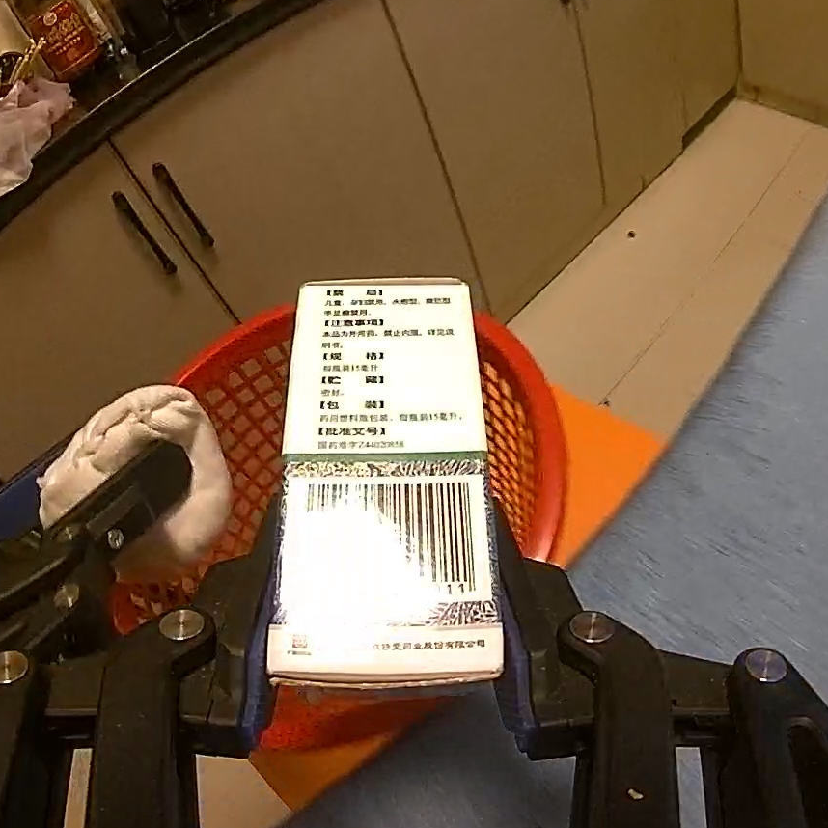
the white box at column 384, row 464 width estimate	3.2 cm
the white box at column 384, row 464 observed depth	9.3 cm
